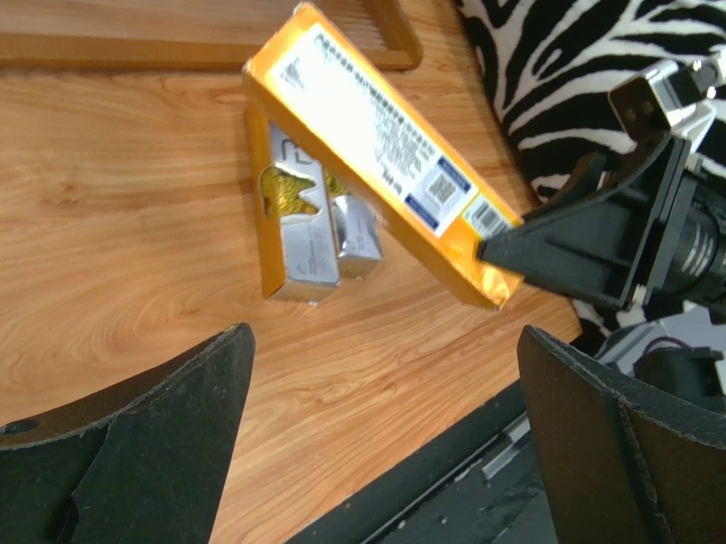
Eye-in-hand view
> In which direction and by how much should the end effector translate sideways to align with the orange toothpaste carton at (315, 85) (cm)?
3.5 cm left, approximately.
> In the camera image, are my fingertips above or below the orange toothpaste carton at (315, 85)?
In the camera image, the fingertips are below the orange toothpaste carton at (315, 85).
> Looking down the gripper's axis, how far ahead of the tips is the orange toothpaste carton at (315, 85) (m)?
Estimated 0.140 m.
